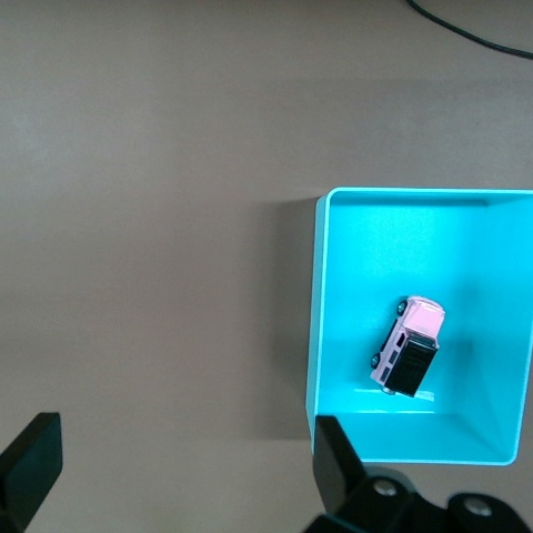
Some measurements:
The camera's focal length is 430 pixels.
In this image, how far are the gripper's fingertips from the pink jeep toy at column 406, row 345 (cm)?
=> 40.7
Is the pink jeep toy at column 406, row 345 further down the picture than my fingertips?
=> no
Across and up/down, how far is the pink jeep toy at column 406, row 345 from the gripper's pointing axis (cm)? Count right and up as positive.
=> [23.2, -6.9]
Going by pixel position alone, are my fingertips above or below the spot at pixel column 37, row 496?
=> above
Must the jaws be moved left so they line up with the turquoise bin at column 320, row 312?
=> no
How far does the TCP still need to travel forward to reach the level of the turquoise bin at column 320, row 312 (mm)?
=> 294
